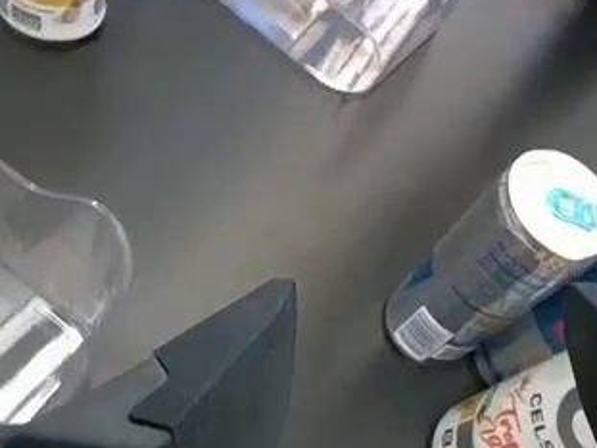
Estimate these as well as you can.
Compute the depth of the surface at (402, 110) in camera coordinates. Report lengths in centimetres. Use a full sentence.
The z-distance from the camera to the surface at (402, 110) is 42.5 centimetres.

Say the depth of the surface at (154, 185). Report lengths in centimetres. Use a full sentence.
The camera is separated from the surface at (154, 185) by 35.0 centimetres.

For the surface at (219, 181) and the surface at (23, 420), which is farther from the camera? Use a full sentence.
Of the two, the surface at (219, 181) and the surface at (23, 420), the farther is the surface at (219, 181).

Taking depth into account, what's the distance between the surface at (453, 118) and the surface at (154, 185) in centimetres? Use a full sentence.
A straight line from the surface at (453, 118) to the surface at (154, 185) would be 21.5 centimetres long.

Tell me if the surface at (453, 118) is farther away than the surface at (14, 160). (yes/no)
Yes.

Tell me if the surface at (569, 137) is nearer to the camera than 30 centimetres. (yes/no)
No.

